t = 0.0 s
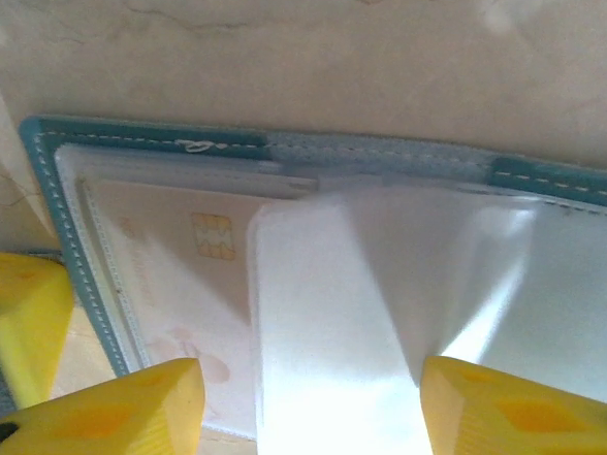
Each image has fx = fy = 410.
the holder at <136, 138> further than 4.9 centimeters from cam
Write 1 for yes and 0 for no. 1
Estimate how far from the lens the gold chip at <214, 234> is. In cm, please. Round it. 9 centimeters
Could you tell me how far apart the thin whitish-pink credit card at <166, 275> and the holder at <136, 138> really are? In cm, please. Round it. 3 centimeters
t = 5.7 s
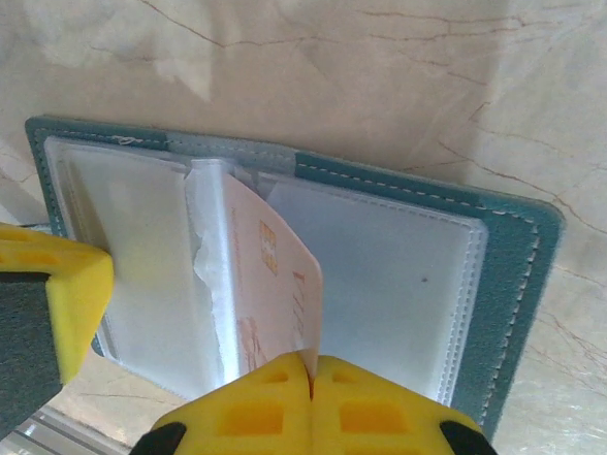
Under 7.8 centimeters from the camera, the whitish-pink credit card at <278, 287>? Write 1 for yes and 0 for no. 0
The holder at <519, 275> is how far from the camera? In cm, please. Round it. 9 centimeters
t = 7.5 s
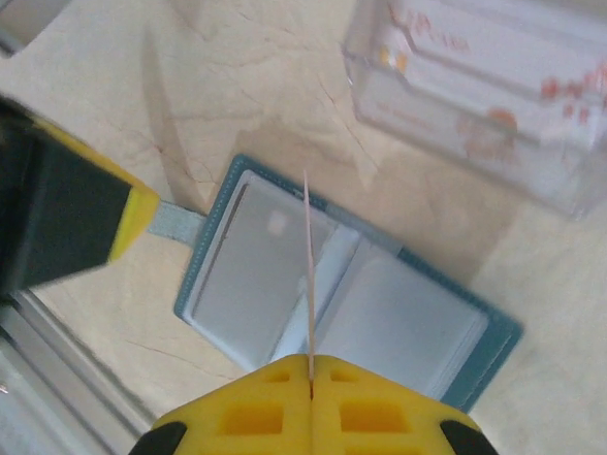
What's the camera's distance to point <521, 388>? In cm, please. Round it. 17 centimeters
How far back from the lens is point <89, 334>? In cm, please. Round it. 28 centimeters
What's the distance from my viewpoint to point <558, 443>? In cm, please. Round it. 17 centimeters
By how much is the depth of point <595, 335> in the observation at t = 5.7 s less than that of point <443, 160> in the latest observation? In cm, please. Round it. 8 centimeters
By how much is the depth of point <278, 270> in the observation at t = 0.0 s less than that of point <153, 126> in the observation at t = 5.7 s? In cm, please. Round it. 3 centimeters
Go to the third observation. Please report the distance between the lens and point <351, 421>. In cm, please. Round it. 7 centimeters
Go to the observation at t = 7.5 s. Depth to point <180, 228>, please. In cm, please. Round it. 23 centimeters
